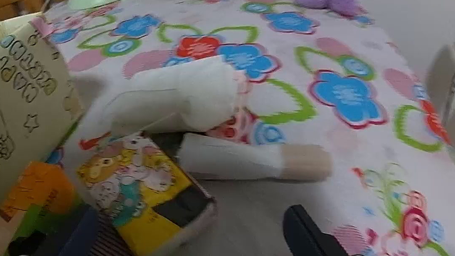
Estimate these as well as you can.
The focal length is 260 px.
If you pull the yellow cartoon tissue pack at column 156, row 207 toward the centre of the photo, on which side of it are you, right or left? -> right
Say someone nudges the yellow cartoon tissue pack straight away from the middle of the picture. Would it slide right or left? -> left
